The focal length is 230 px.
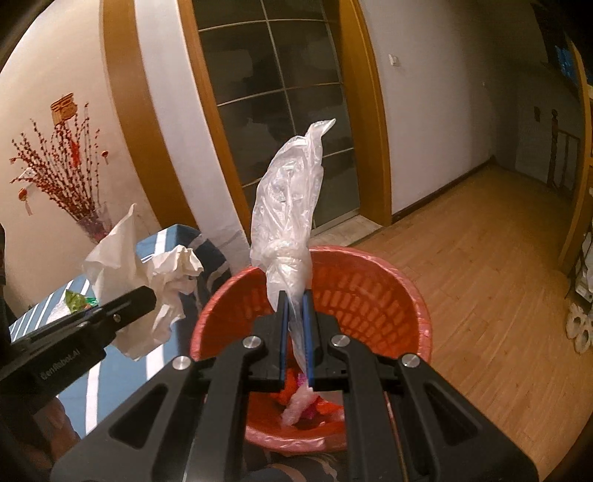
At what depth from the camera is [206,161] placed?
89.6 centimetres

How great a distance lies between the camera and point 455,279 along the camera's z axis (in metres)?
1.059

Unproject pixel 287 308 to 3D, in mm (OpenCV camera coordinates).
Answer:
(-4, 30, 100)

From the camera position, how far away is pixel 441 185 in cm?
180.6

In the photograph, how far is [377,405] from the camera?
45mm

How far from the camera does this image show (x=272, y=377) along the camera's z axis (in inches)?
2.49

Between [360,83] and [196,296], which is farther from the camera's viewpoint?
[360,83]

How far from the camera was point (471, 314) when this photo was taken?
84.4 cm

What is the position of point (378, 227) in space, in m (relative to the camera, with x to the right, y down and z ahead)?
(0.637, -0.108, 1.643)

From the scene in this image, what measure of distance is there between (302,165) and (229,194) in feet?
3.058

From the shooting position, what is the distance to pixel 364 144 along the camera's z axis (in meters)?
1.404

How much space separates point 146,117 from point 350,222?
5.119 ft

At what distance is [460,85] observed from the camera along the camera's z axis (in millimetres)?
1404

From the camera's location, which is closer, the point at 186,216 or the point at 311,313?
the point at 311,313

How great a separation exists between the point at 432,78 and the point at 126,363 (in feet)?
7.433

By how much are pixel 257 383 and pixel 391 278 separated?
246 millimetres

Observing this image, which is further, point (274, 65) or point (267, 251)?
point (274, 65)
